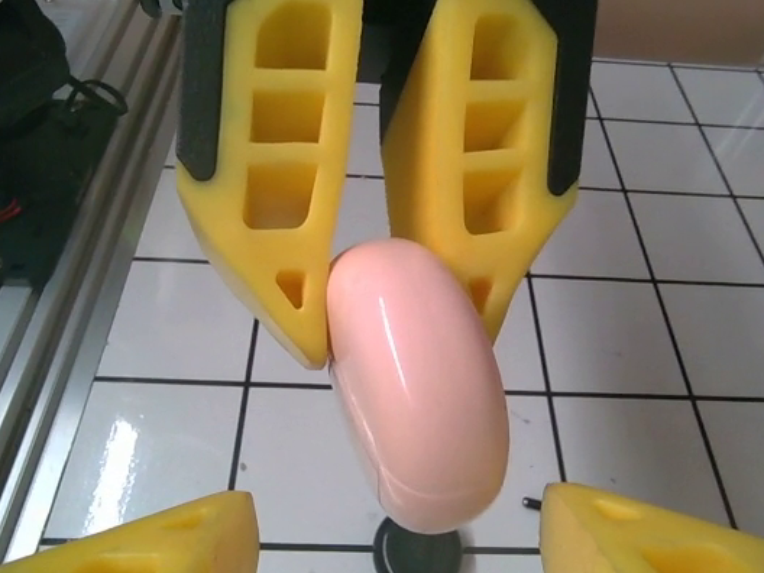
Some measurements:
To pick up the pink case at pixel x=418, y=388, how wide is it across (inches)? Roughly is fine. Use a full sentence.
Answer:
To grasp the pink case at pixel x=418, y=388, the gripper must open about 1 in.
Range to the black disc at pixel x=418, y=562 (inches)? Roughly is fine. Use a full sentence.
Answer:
The camera sees the black disc at pixel x=418, y=562 at a depth of 12 in.
